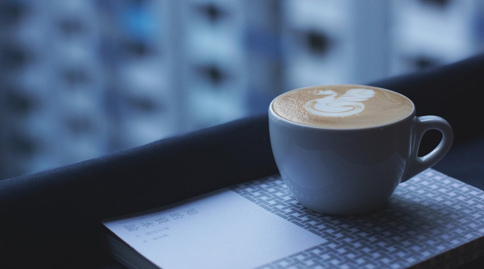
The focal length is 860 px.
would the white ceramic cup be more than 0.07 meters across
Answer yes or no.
Yes
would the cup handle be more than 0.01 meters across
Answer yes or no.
Yes
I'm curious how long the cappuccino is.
Approximately 0.095 meters
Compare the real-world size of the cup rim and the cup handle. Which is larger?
The cup rim
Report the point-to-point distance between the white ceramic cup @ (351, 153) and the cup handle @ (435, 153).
Approximately 0.081 meters
